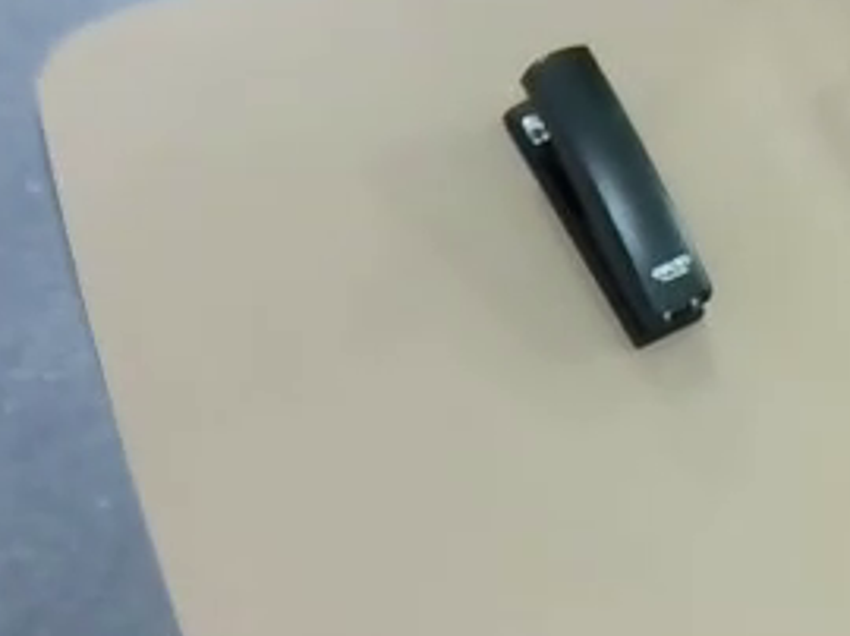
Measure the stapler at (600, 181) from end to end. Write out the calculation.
True span ~ 12.0 cm
Edge pixels: (534, 65), (686, 330)
Span in pixels = sqrt((686 - 534)**2 + (330 - 65)**2) = 305 px
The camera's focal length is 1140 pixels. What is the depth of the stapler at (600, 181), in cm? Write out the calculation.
Depth = focal length * true span / span in pixels = 1140 * 12.0 / 305 = 44.9 cm
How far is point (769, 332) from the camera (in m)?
0.471
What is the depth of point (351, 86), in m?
0.479
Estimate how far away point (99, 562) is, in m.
1.314
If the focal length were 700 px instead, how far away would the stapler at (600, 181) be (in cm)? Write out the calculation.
Depth = focal length * true span / span in pixels = 700 * 12.0 / 305 = 27.5 cm
